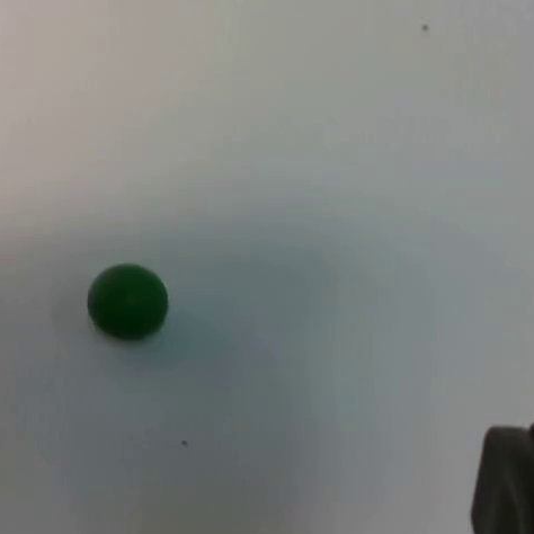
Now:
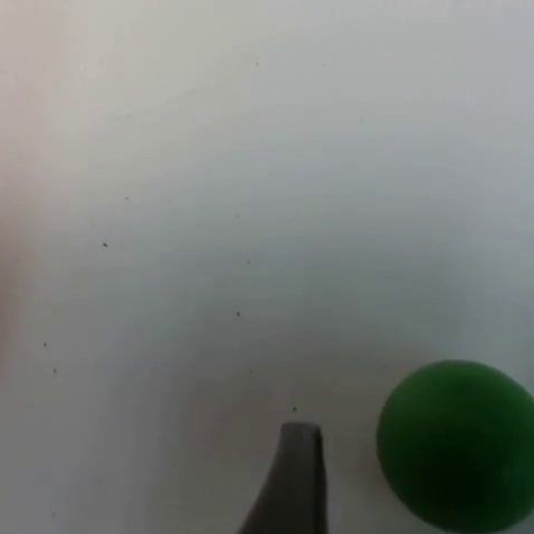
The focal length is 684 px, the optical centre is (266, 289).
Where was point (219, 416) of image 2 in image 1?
[22, 327]
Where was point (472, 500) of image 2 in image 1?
[128, 312]
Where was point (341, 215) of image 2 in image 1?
[81, 228]
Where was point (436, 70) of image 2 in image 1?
[125, 158]
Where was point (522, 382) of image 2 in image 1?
[172, 286]
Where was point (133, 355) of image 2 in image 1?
out of view
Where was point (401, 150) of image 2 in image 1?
[109, 195]
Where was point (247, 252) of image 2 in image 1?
[32, 252]
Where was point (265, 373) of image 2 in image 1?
[45, 304]
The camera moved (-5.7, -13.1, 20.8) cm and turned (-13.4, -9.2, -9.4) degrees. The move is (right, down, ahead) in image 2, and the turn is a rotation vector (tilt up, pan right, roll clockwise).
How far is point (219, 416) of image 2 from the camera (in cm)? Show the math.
Match in image 1: (22, 327)
Lens distortion: small
Without the rotation = (22, 327) rotated by (13.4, 9.2, 9.4) degrees = (147, 137)
Shift in y = 137 - 416 = -279 px
Pixels from centre = 137 - 289 = -152 px
Depth = (focal length · move down - pixels from centre · move ahead) / shift = (684 · (-13.1) - (-152) · 20.8) / (-279) = (-8960.4 - (-3161.6)) / (-279) = -5798.8 / (-279) = 20.8 cm
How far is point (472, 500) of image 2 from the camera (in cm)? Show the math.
Match in image 1: (128, 312)
Lens distortion: small
Without the rotation = (128, 312) rotated by (13.4, 9.2, 9.4) degrees = (249, 138)
Shift in y = 138 - 500 = -362 px
Pixels from centre = 138 - 289 = -151 px
Depth = (focal length · move down - pixels from centre · move ahead) / shift = (684 · (-13.1) - (-151) · 20.8) / (-362) = (-8960.4 - (-3140.8)) / (-362) = -5819.6 / (-362) = 16.1 cm
